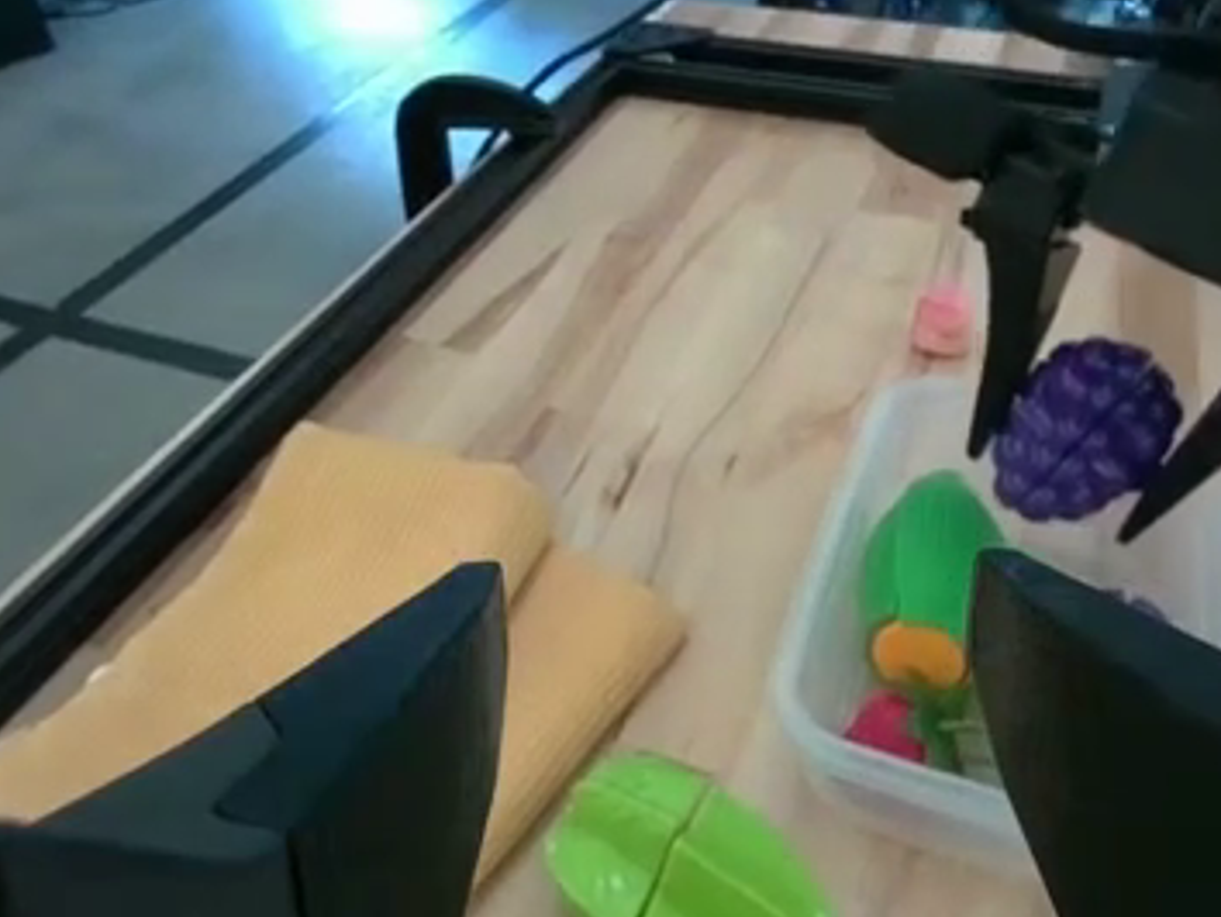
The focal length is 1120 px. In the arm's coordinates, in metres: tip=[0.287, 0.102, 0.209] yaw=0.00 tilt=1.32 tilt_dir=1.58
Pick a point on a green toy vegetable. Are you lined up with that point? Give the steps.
Green toy vegetable: pixel (936, 532)
Spot straight below the gripper: below the image
Error right in the image ≈ 0.083 m
Error up in the image ≈ 0.191 m
Image right, in the arm's axes = (cos(yaw), sin(yaw)) = (cos(0.00), sin(0.00)) = (1.000, 0.000)
Image up, in the arm's axes = (-sin(yaw), cos(yaw)) = (0.000, 1.000)
Move = error right × image right + error up × image up = 0.083 × (1.000, 0.000) + 0.191 × (0.000, 1.000) = (0.083, 0.191) m
Target = tip + move = (0.287, 0.102) + (0.083, 0.191) = (0.370, 0.293) m
Length of the move = √(0.083² + 0.191²) = 0.208 m
Lined up (within 0.02 m)? 0.208 ≥ 0.02, so no
